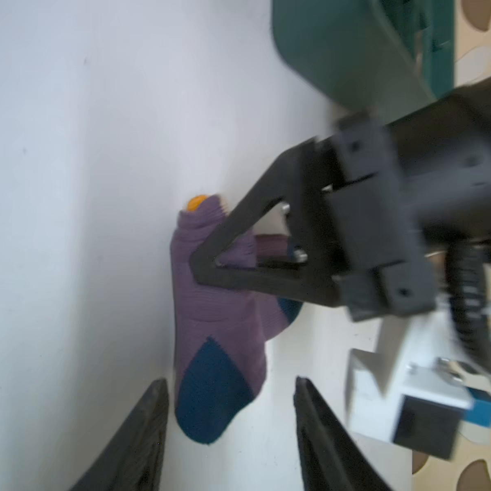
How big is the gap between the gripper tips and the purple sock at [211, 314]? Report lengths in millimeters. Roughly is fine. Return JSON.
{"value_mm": 59}
